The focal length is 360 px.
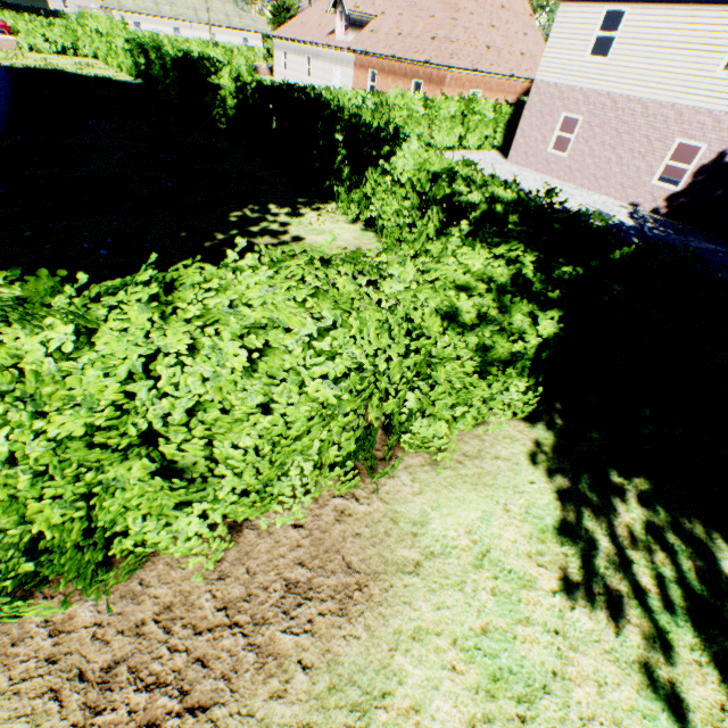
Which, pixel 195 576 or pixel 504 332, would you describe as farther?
pixel 504 332

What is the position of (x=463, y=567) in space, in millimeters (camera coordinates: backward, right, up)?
(-3561, 974, -1986)

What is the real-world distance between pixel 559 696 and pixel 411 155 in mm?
8222

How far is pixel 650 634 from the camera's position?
3.32m

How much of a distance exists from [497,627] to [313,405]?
103 inches

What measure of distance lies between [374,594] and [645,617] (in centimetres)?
257

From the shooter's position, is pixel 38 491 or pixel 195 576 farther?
pixel 195 576

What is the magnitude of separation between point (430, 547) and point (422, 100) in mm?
19705

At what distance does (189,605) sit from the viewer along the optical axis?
3.05 m

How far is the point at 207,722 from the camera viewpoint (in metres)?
2.56

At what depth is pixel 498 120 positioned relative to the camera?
2044 centimetres

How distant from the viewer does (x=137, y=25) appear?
4994cm

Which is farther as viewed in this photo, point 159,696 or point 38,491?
point 159,696

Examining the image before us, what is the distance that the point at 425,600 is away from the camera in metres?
3.30

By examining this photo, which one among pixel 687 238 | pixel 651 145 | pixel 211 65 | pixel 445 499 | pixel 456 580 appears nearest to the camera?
pixel 456 580

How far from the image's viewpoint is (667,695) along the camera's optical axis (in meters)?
2.99

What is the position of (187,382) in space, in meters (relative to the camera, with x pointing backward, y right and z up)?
(-2.16, -1.05, -0.11)

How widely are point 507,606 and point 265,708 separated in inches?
85.4

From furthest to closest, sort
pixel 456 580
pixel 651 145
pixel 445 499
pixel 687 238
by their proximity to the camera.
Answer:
pixel 651 145, pixel 687 238, pixel 445 499, pixel 456 580

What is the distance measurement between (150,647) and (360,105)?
60.4 feet

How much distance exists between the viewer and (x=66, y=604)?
2.39 metres

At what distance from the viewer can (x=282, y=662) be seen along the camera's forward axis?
9.36 ft

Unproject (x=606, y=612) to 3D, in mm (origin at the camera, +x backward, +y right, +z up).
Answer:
(-3410, 2275, -2328)
